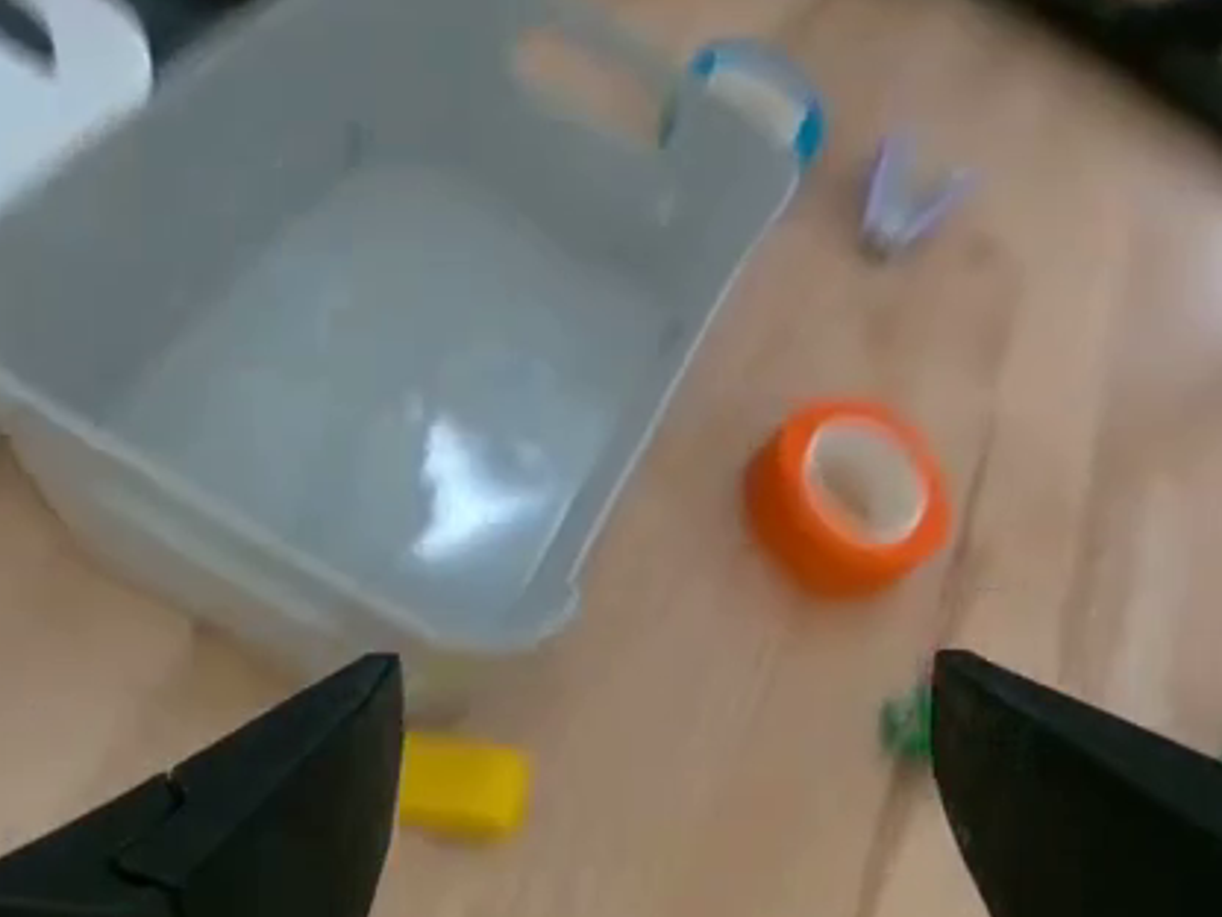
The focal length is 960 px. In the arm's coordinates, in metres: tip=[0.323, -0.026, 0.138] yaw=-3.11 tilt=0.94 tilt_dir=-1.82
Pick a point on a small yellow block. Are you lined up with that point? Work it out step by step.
Small yellow block: pixel (462, 774)
Going straight down, the gripper lands at: (403, 889)
Error right in the picture ~ 0.008 m
Error up in the picture ~ 0.023 m
Picture right, in the arm's axes = (cos(yaw), sin(yaw)) = (cos(-3.11), sin(-3.11)) = (-1.000, -0.032)
Picture up, in the arm's axes = (-sin(yaw), cos(yaw)) = (0.032, -1.000)
Move = error right * picture right + error up * picture up = 0.008 * (-1.000, -0.032) + 0.023 * (0.032, -1.000) = (-0.007, -0.023) m
Goal = tip + move = (0.323, -0.026) + (-0.007, -0.023) = (0.316, -0.049) m
Length of the move = sqrt((-0.007)**2 + (-0.023)**2) = 0.024 m
Lined up (within 0.02 m)? 0.024 >= 0.02, so no
